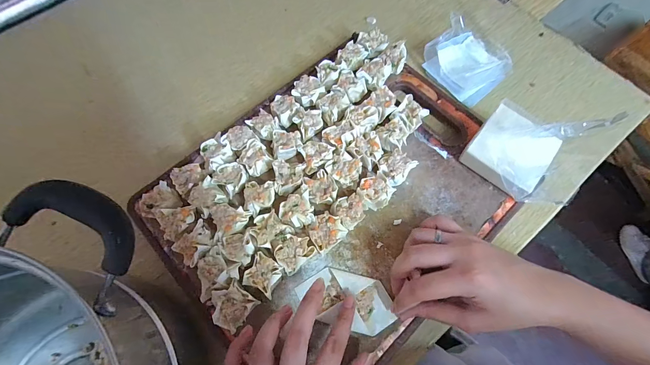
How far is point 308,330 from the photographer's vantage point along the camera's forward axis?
0.753ft

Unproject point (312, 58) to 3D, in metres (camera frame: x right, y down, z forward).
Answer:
(-0.018, -0.177, 0.414)

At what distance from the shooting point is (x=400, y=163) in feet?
1.032

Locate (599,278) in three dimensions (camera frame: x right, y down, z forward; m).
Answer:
(1.186, 0.415, 1.262)

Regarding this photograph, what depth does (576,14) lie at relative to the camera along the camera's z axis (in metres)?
1.251

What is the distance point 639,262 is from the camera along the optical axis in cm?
128.1

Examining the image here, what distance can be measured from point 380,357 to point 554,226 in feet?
4.967

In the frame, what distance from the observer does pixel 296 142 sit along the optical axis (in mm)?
327

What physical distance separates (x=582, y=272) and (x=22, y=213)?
1.781 meters

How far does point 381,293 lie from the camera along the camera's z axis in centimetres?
28.8

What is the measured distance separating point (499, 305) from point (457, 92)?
26.9 centimetres

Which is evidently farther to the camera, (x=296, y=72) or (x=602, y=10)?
(x=602, y=10)

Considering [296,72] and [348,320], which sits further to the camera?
[296,72]

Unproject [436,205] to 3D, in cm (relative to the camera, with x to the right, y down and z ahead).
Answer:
(12.3, 2.6, 32.4)

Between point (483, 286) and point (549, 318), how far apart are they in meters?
0.064

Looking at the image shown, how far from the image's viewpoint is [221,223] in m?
0.292

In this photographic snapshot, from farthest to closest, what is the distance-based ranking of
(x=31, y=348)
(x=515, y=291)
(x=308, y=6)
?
(x=308, y=6) → (x=31, y=348) → (x=515, y=291)

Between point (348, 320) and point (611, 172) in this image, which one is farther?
point (611, 172)

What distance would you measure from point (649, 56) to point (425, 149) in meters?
1.336

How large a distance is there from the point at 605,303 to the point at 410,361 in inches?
6.74

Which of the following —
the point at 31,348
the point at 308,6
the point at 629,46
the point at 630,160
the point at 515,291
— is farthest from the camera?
the point at 630,160

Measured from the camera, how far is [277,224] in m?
0.294

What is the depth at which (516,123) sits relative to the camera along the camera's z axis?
326 mm
